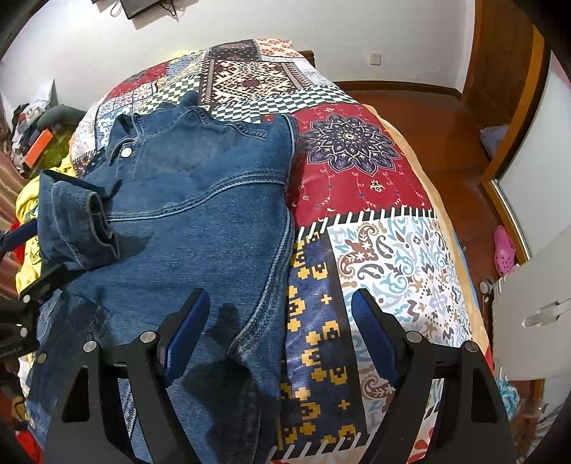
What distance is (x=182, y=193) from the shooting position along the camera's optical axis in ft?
0.677

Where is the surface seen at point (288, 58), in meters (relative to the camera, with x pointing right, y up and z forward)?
(0.027, 0.497, 0.467)

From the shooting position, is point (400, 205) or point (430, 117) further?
point (430, 117)

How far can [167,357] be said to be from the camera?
0.205ft

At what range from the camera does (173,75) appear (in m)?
0.443

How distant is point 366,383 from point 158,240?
0.650ft

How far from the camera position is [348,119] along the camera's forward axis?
24.9 cm

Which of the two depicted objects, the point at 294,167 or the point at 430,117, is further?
the point at 430,117

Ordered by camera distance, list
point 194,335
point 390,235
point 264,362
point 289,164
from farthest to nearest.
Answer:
point 289,164 > point 390,235 > point 264,362 > point 194,335

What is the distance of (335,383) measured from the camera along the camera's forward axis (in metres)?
0.112

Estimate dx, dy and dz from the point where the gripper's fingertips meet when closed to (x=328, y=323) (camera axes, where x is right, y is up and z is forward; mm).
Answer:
(32, -22, 5)

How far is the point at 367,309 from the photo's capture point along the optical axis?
0.091 meters

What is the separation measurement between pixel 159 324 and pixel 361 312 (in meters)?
0.133

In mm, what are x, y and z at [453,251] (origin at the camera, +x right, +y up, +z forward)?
(174, -15, 168)

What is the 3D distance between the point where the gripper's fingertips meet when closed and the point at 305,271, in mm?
35

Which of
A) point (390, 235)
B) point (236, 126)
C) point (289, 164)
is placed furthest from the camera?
point (236, 126)

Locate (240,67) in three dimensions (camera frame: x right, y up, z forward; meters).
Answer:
(-0.095, 0.421, 0.422)

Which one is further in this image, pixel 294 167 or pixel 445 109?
pixel 445 109

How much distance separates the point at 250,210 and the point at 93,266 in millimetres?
179

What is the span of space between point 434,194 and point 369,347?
0.690 feet

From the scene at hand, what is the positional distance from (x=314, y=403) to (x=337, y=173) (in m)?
0.189

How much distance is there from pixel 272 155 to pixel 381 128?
0.167 metres

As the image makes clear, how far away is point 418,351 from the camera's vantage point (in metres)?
0.059

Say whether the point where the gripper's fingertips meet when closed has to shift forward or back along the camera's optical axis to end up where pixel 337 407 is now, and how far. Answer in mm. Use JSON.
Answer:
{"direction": "back", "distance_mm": 26}

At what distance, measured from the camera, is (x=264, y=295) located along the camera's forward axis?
0.465 ft

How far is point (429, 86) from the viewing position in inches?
44.93

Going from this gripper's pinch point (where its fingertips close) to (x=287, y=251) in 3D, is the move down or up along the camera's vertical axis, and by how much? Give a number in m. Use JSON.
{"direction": "up", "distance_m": 0.025}
